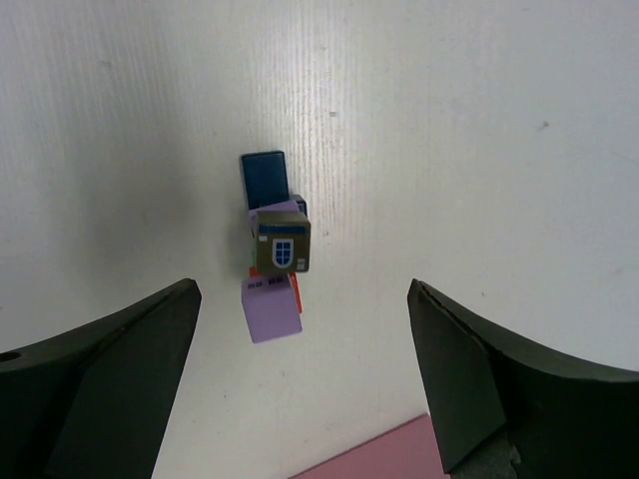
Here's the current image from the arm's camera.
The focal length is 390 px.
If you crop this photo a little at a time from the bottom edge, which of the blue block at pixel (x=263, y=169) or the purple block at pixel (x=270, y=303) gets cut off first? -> the purple block
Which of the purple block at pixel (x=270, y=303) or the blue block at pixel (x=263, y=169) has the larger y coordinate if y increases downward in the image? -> the purple block
